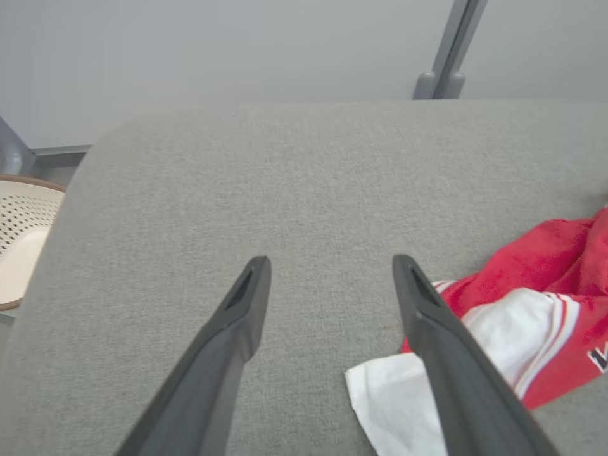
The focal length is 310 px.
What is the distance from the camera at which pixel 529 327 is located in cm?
15.4

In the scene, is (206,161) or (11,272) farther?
(11,272)

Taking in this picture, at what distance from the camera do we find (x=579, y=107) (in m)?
0.39

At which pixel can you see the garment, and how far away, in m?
[600,266], 0.182 m

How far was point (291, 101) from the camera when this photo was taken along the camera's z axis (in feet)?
2.35

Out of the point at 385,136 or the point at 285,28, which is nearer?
the point at 385,136

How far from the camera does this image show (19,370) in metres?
0.23

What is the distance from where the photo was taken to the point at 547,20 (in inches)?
22.60

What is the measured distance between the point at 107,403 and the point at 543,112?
55.3 centimetres

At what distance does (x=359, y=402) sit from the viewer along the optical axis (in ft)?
0.63

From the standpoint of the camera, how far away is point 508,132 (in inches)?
13.81

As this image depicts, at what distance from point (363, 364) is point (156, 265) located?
0.18 m

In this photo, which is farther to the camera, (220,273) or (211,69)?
(211,69)

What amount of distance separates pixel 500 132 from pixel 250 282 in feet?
1.25

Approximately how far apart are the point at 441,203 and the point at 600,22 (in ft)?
2.29

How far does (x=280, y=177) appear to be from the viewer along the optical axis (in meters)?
0.31

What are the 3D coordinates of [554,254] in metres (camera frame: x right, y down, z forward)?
(0.191, 0.020, 0.213)

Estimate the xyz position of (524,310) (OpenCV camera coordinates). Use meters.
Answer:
(0.125, 0.047, 0.159)
